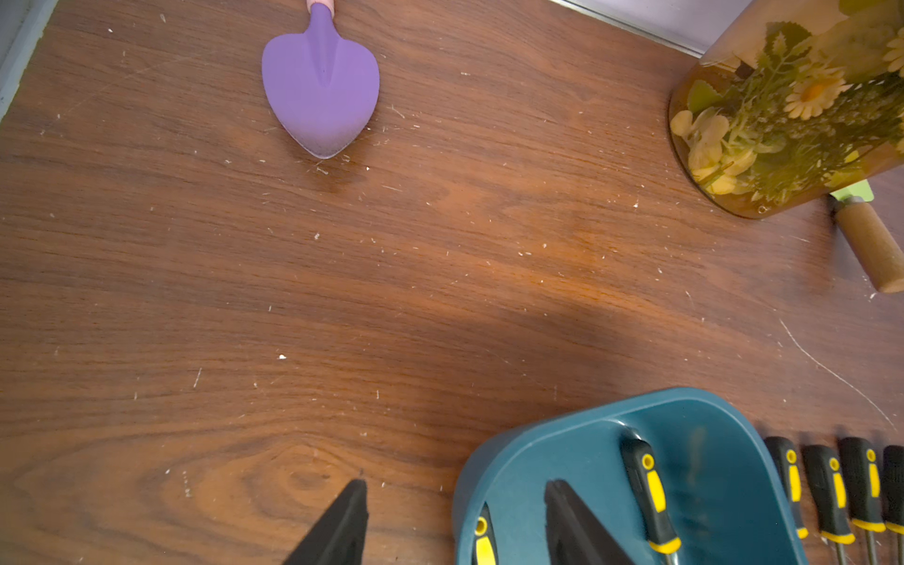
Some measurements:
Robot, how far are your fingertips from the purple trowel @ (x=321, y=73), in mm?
244mm
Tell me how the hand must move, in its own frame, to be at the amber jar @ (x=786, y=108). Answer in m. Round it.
0.22m right, then 0.10m up, then 0.18m forward
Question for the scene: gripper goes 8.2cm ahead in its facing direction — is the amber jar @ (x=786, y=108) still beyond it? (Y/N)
Y
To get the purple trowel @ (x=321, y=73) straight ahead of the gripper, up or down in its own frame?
up
